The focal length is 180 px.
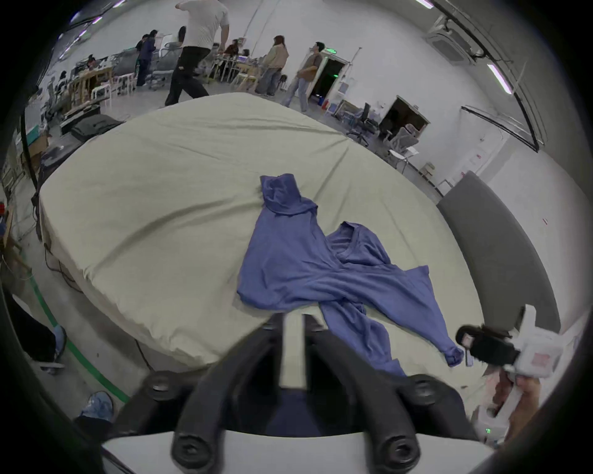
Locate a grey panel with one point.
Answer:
(501,240)

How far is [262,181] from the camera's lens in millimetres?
383

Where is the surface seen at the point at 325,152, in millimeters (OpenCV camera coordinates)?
(128, -376, 704)

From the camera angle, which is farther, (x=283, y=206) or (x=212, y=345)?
(x=283, y=206)

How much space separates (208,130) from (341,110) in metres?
6.109

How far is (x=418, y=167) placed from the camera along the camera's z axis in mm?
5888

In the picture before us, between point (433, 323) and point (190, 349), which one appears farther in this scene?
point (433, 323)

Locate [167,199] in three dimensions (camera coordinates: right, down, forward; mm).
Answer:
(-244, -73, 271)

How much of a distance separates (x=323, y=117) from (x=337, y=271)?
17.423 feet

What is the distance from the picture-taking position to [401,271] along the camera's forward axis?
392 mm

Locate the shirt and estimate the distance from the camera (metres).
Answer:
[321, 272], 0.295 metres

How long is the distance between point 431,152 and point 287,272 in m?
8.266

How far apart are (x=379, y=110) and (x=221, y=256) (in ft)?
23.860

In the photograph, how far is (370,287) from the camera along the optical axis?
32.2 cm

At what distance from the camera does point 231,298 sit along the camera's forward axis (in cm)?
22.6

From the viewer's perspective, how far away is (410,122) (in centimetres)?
481.3

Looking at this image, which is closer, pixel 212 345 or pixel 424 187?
pixel 212 345

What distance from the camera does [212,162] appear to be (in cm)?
37.9

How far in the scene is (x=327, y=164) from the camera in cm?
62.5
